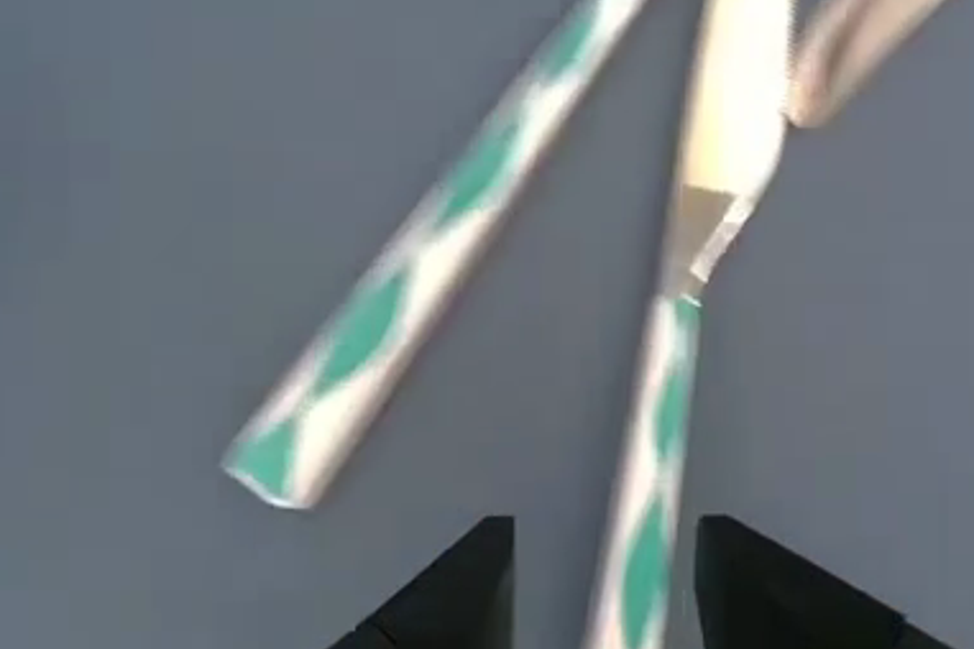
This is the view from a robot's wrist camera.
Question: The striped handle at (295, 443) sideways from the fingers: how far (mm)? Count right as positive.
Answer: -52

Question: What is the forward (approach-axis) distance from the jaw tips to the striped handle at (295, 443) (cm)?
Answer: 4.1

